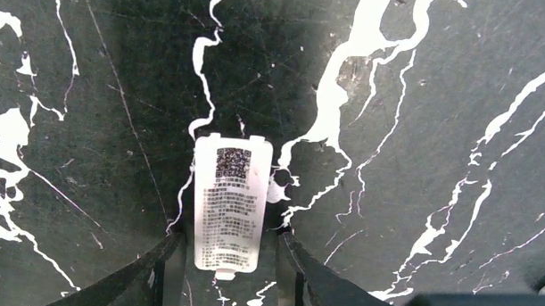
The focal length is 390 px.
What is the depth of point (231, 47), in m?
0.10
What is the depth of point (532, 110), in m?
0.11
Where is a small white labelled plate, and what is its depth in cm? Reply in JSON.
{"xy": [229, 204], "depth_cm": 13.5}
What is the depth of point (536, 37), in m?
0.10
